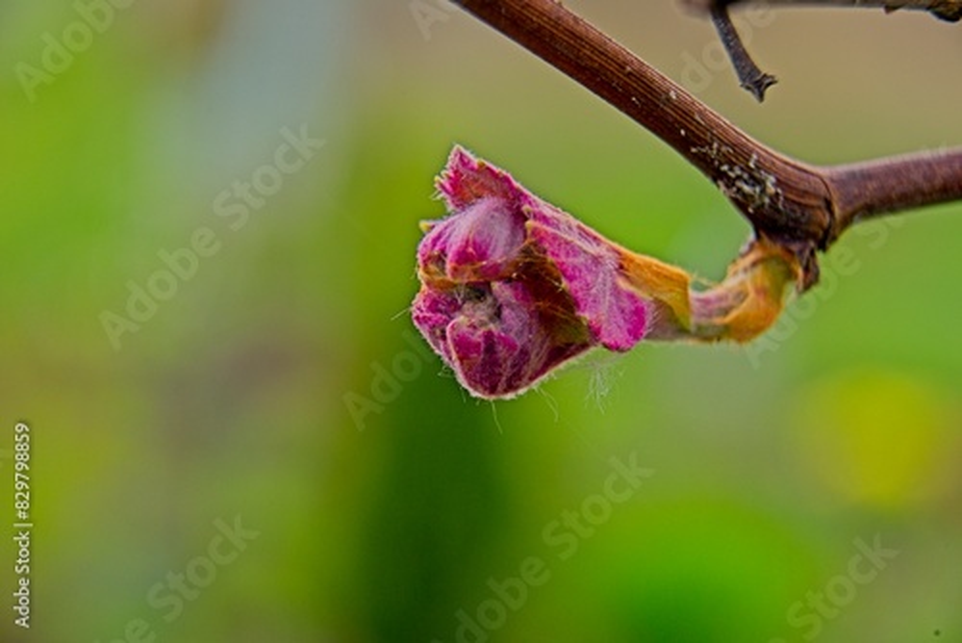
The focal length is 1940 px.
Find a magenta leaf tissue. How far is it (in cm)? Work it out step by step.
Location: (528, 283)
Edges: (418, 251), (683, 324)
Size in pixels = sqrt((683 - 418)**2 + (324 - 251)**2) = 275 px
Actual size ~ 2.2 cm
Depth = focal length * actual size / size in pixels = 1940 * 2.2 / 275 = 15.5 cm
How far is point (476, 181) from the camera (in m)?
0.156
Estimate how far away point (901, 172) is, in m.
0.163
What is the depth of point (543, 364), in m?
0.158
